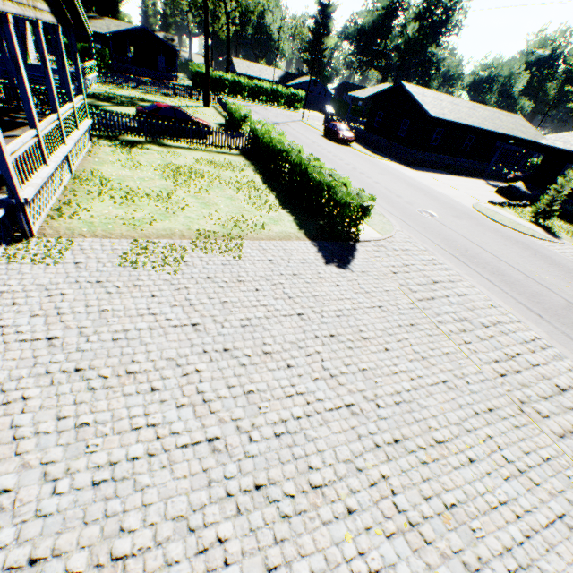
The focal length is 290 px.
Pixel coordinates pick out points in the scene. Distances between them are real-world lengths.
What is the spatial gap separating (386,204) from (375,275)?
8.59 metres

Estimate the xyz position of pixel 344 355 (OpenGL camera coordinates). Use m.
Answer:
(1.28, -1.53, -6.33)

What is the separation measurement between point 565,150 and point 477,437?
30987 mm

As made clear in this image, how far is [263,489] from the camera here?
4.00m

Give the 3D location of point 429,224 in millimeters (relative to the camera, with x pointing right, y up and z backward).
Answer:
(7477, 3258, -15000)

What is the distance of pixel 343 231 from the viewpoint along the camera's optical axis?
416 inches

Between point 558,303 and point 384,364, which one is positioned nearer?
point 384,364

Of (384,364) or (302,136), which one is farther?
(302,136)

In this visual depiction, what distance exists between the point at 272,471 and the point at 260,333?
2.76 metres

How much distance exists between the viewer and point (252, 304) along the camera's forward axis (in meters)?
7.09

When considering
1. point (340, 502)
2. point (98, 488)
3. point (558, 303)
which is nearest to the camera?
point (98, 488)

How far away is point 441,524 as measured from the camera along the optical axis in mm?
4094

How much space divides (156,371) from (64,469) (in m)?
1.74

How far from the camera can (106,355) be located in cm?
517

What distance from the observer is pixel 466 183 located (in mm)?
27609

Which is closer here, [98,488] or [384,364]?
[98,488]

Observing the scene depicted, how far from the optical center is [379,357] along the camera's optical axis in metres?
6.50

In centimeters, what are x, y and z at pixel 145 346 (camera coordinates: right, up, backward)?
(-270, -116, -549)

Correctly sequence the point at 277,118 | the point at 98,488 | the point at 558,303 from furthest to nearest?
the point at 277,118
the point at 558,303
the point at 98,488

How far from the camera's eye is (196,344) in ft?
19.0

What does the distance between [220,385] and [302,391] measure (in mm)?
1510

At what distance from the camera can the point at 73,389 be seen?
4.59 m

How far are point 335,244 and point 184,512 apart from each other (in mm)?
8967
